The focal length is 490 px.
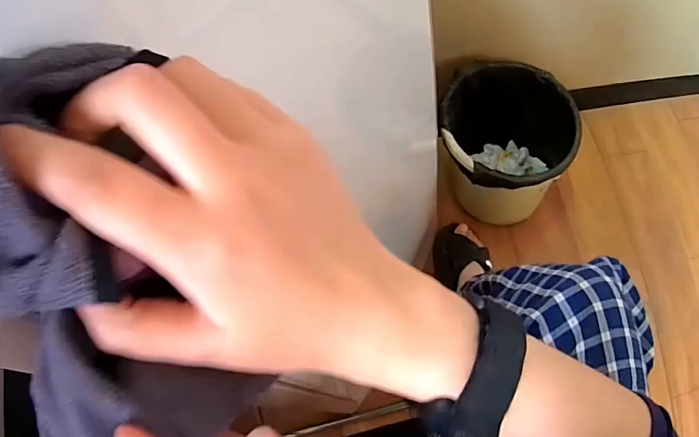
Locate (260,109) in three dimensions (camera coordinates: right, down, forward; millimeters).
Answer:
(-27, -35, 151)

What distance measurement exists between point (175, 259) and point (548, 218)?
113.2 cm

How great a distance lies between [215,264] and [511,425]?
0.158 meters

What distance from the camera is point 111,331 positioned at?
12.9 centimetres

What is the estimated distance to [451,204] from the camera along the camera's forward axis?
1.145 metres

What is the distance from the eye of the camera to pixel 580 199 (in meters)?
1.112

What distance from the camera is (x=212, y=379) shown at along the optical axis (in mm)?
158

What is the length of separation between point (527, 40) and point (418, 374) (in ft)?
3.031

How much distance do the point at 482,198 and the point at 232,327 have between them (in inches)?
40.26

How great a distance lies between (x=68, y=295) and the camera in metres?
0.107

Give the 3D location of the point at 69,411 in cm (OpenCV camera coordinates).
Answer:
(-8.3, 5.7, 12.1)

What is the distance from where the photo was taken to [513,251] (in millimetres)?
1118

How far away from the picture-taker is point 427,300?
0.176 metres

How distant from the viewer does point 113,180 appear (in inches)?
4.45

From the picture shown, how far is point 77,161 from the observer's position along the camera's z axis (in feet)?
0.357

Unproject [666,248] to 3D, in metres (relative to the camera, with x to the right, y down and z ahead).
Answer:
(0.785, 0.055, 1.027)

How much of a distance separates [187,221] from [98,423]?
6.8cm
